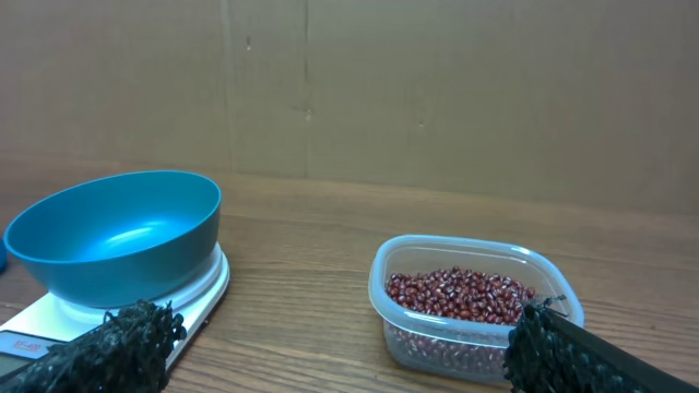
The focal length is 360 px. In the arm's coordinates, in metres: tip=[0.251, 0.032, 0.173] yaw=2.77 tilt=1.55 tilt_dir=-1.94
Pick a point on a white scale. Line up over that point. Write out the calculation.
White scale: at (55, 321)
Going straight down, the gripper lands: below the picture
Error right in the picture ≈ -0.243 m
Error up in the picture ≈ 0.150 m
Picture right, in the arm's axes = (cos(yaw), sin(yaw)) = (cos(2.77), sin(2.77)) = (-0.932, 0.363)
Picture up, in the arm's axes = (-sin(yaw), cos(yaw)) = (-0.363, -0.932)
Move = error right × picture right + error up × picture up = -0.243 × (-0.932, 0.363) + 0.150 × (-0.363, -0.932) = (0.172, -0.228) m
Goal = tip + move = (0.251, 0.032) + (0.172, -0.228) = (0.423, -0.196) m
Length of the move = √(0.172² + (-0.228)²) = 0.286 m
Already lined up (within 0.02 m)? 0.286 ≥ 0.02, so no
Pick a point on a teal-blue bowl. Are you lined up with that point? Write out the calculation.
Teal-blue bowl: at (113, 241)
Going straight down, the gripper lands: below the picture
Error right in the picture ≈ -0.241 m
Error up in the picture ≈ 0.239 m
Picture right, in the arm's axes = (cos(yaw), sin(yaw)) = (cos(2.77), sin(2.77)) = (-0.932, 0.363)
Picture up, in the arm's axes = (-sin(yaw), cos(yaw)) = (-0.363, -0.932)
Move = error right × picture right + error up × picture up = -0.241 × (-0.932, 0.363) + 0.239 × (-0.363, -0.932) = (0.138, -0.310) m
Goal = tip + move = (0.251, 0.032) + (0.138, -0.310) = (0.389, -0.278) m
Length of the move = √(0.138² + (-0.310)²) = 0.339 m
Lined up (within 0.02 m)? 0.339 ≥ 0.02, so no
